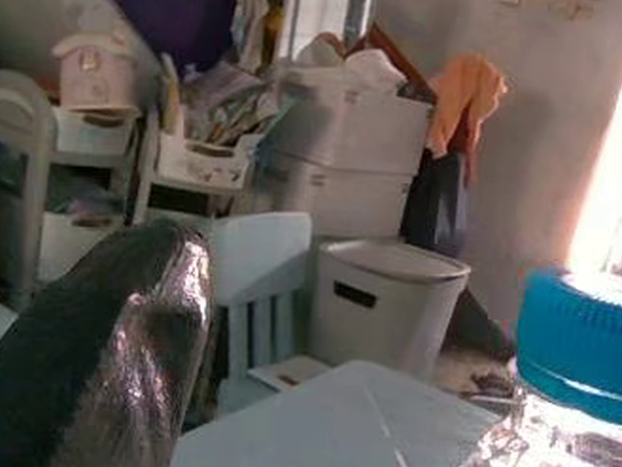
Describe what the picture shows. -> A tilted view of a cluttered room corner with a small pale chair and table in front of storage bins and stacked boxes, with a capped clear bottle at the right edge.
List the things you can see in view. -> A small chair, a table, a lidded bin, stacked storage boxes, shelves with bins, an orange cloth, a bottle with a cap and a dark shiny object up close.
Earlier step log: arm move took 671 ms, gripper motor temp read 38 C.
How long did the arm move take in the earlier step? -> The arm move took 671 ms.
Give the depth of the blue cap at column 619, row 348 relative to the camera. In centimetres, please. Digits only. -> 9
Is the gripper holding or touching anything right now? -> I can't see it clearly holding anything; there's a dark shiny shape at the lower left that may be a gripper finger, with no clear contact.
From where the camera sits, does the spot at pixel column 127, row 239 lie nearer than the spot at pixel column 225, row 464? Yes or no? -> yes
